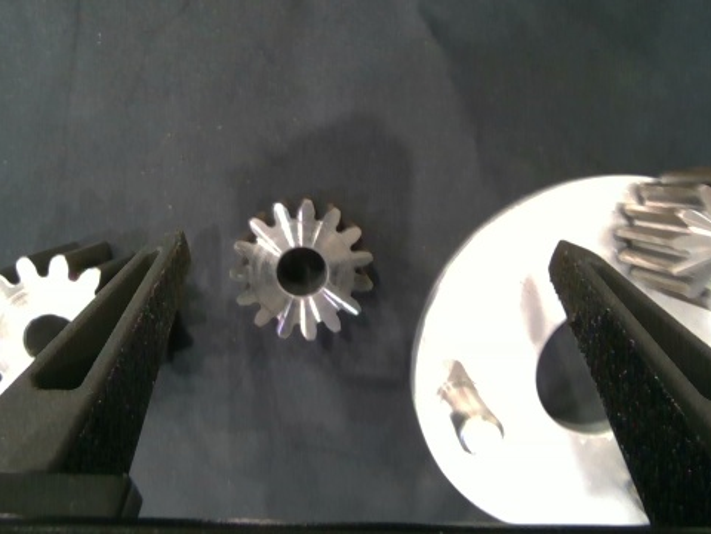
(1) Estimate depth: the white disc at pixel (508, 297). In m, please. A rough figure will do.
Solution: Around 0.17m
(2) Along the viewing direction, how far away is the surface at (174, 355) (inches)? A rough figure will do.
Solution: Around 7in
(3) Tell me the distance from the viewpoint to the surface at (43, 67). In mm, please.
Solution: Around 145mm
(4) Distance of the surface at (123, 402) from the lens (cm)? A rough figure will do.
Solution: Around 8cm
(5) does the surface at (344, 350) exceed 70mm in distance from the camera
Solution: Yes
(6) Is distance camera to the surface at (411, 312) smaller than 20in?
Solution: Yes
